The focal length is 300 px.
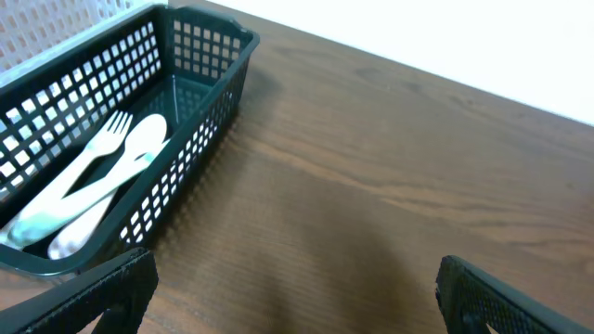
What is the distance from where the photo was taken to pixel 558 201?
0.375 m

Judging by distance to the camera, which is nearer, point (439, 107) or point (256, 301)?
point (256, 301)

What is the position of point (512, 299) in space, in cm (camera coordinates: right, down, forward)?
(4.9, 3.0, 6.7)

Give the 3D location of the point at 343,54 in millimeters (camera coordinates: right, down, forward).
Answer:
(89, -199, 538)

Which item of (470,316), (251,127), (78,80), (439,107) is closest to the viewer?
(470,316)

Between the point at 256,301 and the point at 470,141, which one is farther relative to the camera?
the point at 470,141

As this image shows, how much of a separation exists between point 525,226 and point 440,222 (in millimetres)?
109

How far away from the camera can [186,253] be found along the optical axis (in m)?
0.240

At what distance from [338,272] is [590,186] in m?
0.409

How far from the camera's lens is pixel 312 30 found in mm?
570

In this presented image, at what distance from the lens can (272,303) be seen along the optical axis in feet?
0.746

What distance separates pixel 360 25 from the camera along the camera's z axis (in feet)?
1.774

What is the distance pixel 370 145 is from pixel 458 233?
138 mm

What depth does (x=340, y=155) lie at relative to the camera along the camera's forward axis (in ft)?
1.162

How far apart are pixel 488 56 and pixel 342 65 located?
256mm

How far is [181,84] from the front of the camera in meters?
0.377

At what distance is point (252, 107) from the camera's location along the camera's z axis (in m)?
0.383
